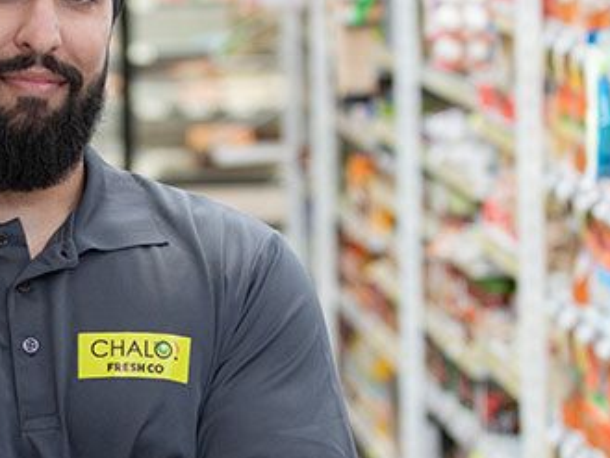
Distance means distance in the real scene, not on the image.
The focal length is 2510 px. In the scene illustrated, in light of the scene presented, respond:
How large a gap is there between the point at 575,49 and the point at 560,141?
400 millimetres

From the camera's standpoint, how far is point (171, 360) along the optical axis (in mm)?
2629

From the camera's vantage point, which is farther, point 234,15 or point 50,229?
point 234,15

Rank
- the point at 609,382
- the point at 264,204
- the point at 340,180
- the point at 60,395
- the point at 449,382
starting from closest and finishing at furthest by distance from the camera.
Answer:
the point at 60,395 < the point at 609,382 < the point at 449,382 < the point at 340,180 < the point at 264,204

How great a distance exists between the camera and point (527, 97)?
5.86 metres

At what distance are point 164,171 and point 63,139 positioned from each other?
7980 millimetres

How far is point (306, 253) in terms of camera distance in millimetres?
9466

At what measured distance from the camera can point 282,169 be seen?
10.6 m

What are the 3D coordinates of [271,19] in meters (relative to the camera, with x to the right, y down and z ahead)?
(-0.14, -0.87, 10.46)

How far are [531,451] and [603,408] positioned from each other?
55cm

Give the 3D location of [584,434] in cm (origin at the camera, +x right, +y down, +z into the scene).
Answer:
(63, 47, 578)

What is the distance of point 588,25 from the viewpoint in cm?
542

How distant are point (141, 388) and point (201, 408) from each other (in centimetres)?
10

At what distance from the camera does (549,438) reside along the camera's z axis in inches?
235

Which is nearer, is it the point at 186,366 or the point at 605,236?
the point at 186,366

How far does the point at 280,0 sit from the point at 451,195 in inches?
72.3

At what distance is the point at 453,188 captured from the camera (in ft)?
23.2

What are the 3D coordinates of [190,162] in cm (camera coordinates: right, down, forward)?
(-49, -28, 1066)

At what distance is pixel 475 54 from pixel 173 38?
451cm

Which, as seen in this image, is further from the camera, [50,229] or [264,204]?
[264,204]

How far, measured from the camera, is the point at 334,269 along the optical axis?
8.90 metres

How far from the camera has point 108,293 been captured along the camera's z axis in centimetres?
262

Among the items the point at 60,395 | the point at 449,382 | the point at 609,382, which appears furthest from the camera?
the point at 449,382
